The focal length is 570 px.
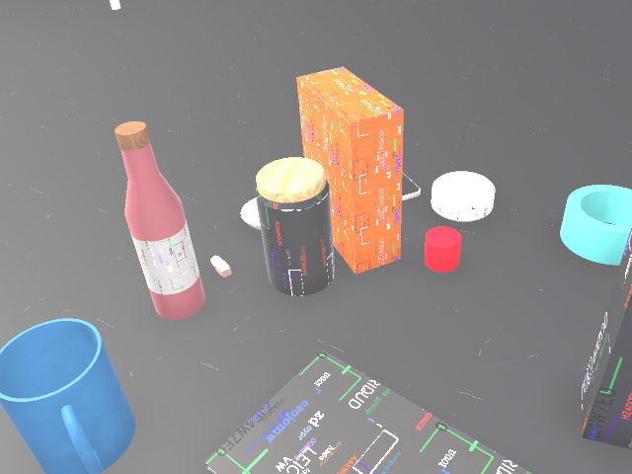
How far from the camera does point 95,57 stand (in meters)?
1.463

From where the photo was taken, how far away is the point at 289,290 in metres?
0.677

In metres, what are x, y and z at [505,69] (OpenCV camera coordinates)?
(0.398, -0.352, 1.208)

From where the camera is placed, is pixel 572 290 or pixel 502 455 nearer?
pixel 502 455

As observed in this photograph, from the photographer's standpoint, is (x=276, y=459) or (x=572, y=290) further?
(x=572, y=290)

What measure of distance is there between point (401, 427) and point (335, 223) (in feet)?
0.937

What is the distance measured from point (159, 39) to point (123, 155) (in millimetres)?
1104

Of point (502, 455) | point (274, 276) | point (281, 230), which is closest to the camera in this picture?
point (502, 455)

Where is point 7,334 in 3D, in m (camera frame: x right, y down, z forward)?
(-0.361, 0.114, 0.672)

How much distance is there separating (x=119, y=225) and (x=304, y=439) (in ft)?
1.532

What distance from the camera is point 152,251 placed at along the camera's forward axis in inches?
24.02

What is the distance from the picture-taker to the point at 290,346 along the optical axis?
2.051ft

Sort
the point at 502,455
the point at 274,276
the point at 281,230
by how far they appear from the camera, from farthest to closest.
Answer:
the point at 274,276 → the point at 281,230 → the point at 502,455

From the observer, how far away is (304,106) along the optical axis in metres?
0.707

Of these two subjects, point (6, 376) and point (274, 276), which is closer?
point (6, 376)

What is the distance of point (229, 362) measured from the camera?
612 millimetres

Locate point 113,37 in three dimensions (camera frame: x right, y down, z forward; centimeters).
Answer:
(-56.5, -55.6, 159.7)

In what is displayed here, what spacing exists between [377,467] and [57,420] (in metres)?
0.268

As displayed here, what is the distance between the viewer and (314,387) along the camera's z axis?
56.5 centimetres

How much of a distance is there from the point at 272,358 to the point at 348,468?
0.156m

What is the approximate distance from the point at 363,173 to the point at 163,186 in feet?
0.704

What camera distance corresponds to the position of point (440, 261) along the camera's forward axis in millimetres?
694

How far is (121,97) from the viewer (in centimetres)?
123.6
